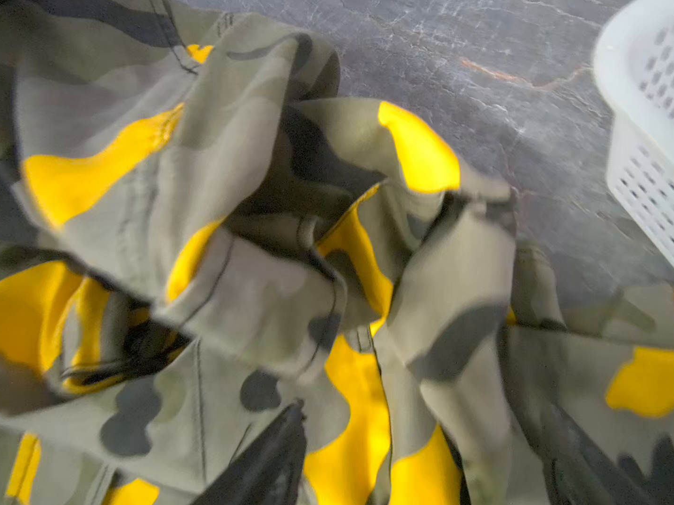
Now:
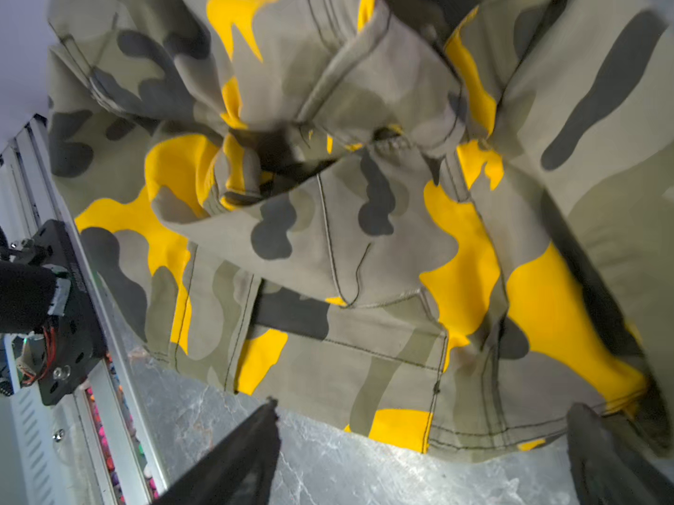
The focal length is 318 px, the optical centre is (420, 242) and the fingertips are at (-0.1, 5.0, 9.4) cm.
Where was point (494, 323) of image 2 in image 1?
out of view
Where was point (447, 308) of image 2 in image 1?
[328, 495]
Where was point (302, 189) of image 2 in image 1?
[173, 369]
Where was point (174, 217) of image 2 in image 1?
[0, 403]
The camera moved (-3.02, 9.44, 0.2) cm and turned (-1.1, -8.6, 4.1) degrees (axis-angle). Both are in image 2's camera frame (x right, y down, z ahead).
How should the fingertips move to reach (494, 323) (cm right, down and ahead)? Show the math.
Same point in image 1: out of view, so can't triangulate
Estimated depth ≈ 18.6 cm
Right of the camera ≈ 4.3 cm
Down from the camera ≈ 4.4 cm
From the fingertips = (right, down, depth) − fingertips = (4.3, 4.4, 18.6) − (-0.1, 5.0, 9.4) = (4.4, -0.6, 9.2) cm
Between the fingers? no
